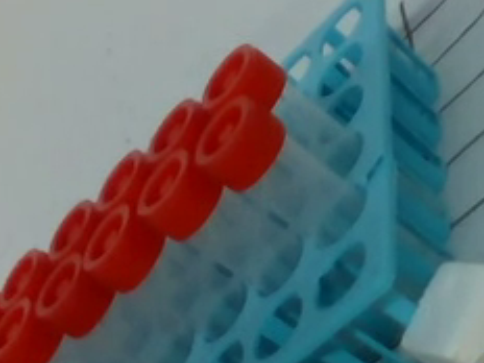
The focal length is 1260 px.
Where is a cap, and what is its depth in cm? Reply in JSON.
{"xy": [243, 142], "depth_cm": 41.4}
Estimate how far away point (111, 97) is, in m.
0.647
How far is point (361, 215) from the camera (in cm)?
43.9
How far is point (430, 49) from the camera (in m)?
0.574
